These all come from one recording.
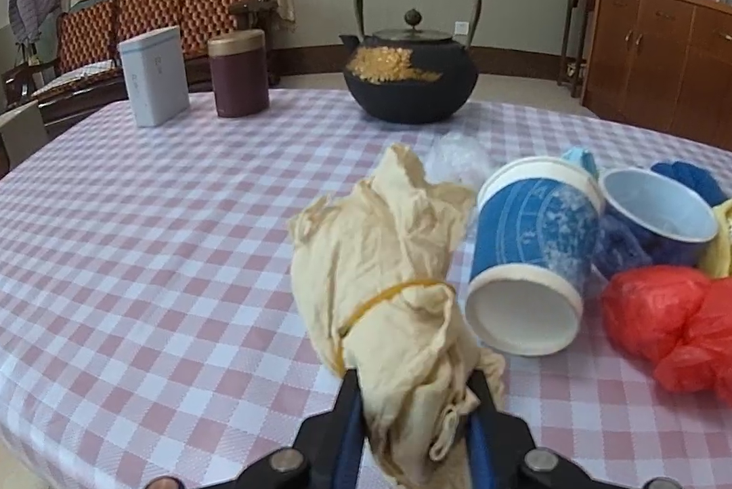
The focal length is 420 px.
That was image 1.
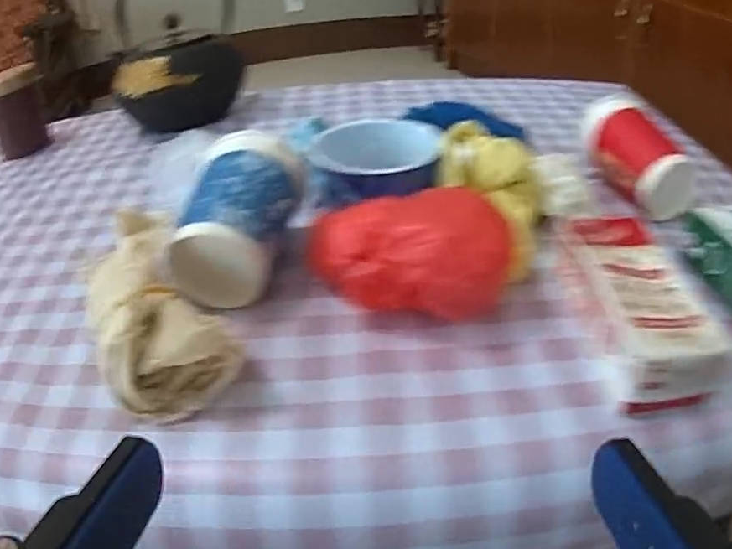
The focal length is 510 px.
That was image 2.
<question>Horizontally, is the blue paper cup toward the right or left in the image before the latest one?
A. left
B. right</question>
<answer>B. right</answer>
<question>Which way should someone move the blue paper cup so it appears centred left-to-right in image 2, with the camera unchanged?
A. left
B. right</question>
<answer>B. right</answer>
